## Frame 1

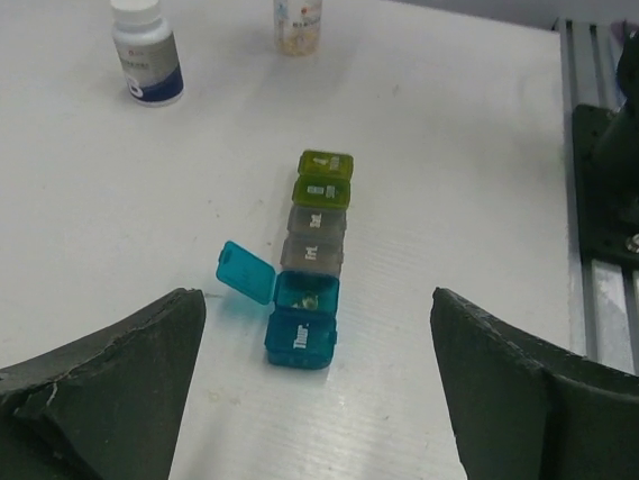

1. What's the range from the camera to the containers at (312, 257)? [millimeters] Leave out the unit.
285
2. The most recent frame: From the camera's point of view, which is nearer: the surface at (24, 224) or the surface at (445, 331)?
surface at (445, 331)
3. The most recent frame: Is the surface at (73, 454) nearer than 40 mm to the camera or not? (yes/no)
No
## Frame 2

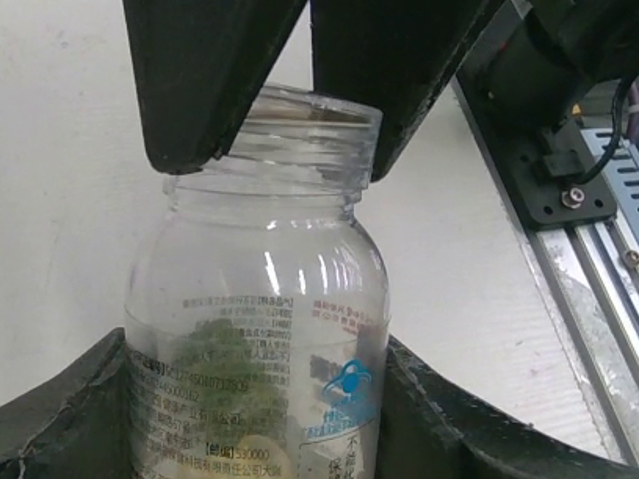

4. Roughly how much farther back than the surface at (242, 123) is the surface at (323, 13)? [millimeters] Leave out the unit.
37
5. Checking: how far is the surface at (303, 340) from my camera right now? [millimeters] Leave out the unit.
98
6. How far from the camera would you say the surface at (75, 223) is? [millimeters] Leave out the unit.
328
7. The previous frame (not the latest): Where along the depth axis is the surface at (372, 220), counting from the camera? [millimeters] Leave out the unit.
339
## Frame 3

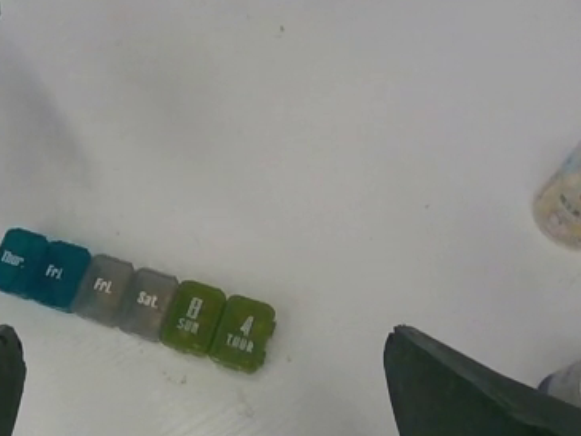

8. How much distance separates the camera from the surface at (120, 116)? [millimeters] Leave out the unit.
430
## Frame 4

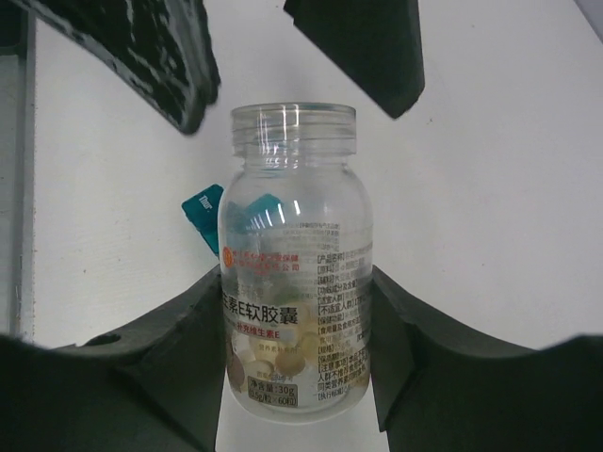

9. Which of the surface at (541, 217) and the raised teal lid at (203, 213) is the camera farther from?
surface at (541, 217)
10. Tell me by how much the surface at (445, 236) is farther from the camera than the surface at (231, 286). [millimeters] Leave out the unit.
253
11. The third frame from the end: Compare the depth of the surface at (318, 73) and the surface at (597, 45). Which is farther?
surface at (597, 45)
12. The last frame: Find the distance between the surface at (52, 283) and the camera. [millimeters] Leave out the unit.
306
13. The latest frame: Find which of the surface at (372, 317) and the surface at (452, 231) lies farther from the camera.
surface at (452, 231)
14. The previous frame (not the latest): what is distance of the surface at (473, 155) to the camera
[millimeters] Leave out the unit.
425
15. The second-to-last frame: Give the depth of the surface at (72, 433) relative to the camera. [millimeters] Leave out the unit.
335
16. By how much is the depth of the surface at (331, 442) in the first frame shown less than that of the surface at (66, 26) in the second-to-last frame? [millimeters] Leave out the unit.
227
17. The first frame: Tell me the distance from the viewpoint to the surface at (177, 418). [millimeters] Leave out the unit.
126
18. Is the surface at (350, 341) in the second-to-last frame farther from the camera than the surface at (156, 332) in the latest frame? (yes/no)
Yes
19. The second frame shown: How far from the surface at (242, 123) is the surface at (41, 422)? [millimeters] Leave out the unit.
52
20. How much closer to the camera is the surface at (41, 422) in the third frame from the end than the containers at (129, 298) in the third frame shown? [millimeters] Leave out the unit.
265
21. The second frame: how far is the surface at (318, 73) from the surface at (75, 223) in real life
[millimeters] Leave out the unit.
240
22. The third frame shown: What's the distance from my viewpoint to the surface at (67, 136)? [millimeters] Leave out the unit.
422
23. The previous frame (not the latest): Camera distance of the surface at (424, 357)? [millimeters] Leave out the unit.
127
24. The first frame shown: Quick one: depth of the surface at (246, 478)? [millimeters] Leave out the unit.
224
